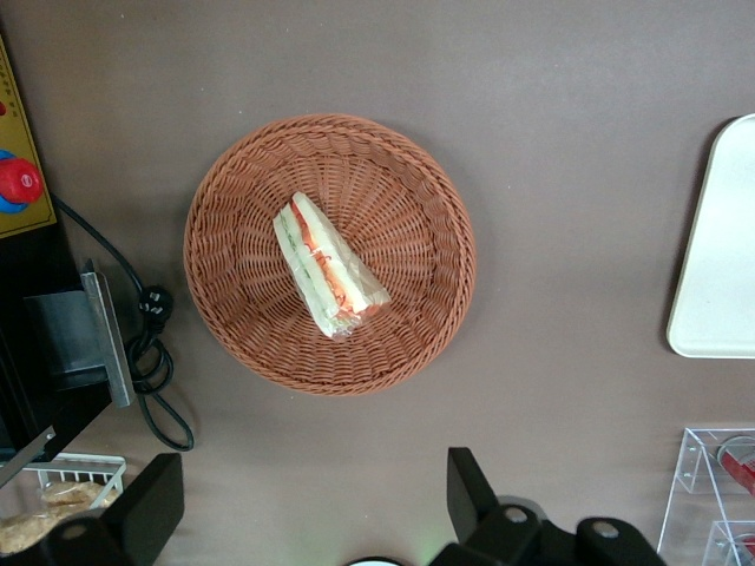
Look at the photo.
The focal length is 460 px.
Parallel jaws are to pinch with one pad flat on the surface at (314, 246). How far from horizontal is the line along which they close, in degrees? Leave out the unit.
49

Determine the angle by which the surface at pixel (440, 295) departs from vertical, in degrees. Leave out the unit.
30

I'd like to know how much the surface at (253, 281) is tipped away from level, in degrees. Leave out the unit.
3

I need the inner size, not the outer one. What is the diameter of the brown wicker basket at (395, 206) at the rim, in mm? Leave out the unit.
272

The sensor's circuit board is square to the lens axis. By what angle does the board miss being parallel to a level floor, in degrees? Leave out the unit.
19

